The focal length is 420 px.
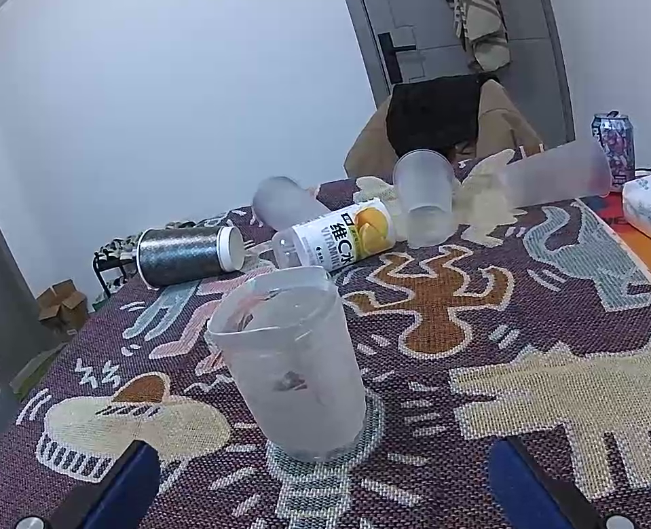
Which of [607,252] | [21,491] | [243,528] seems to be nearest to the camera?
[243,528]

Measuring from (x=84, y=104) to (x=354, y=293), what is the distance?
2.167 meters

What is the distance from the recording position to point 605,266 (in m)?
0.331

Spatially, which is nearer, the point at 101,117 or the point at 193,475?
the point at 193,475

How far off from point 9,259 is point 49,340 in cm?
65.3

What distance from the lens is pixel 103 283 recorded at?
214.6 centimetres

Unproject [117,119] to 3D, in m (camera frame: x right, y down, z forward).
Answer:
(-1.068, -0.788, 1.899)

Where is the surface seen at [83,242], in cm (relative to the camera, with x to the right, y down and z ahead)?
(-147.1, -17.5, 225.0)

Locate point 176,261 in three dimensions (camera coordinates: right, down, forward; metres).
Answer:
(-0.200, -0.008, 0.539)

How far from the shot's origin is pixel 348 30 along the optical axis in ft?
5.339

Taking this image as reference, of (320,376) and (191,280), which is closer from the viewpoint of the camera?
(320,376)

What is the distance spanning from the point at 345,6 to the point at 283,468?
1.848 m

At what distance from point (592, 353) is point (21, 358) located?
3.085 meters

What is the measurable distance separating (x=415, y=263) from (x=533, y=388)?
22.4 centimetres

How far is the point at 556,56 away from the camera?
149.1 centimetres

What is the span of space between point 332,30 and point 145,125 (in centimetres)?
102.0

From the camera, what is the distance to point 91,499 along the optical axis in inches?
2.91

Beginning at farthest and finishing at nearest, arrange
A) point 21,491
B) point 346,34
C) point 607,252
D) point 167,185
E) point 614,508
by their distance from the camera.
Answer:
1. point 167,185
2. point 346,34
3. point 607,252
4. point 21,491
5. point 614,508

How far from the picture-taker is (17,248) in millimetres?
2327

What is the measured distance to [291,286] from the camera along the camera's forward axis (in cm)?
24.1

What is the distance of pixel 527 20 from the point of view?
145.1 centimetres

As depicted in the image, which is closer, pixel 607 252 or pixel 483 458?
pixel 483 458

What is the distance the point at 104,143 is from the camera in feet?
6.432
